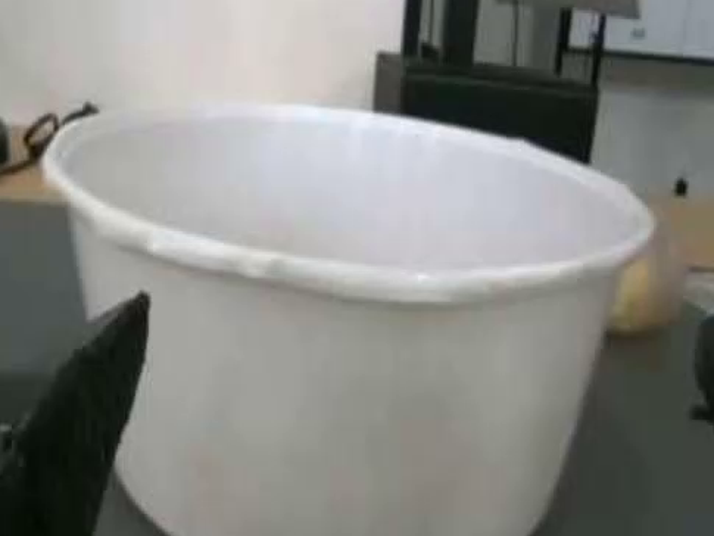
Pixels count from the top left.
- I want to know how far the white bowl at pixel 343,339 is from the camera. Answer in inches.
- ~8.0in
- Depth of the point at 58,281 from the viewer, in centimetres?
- ~43.3cm
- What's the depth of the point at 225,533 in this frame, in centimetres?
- ~23.8cm
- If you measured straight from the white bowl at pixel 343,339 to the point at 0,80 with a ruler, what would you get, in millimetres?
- ~737mm
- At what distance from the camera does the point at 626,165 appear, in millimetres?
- ~3004mm
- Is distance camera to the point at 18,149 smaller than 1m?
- Yes
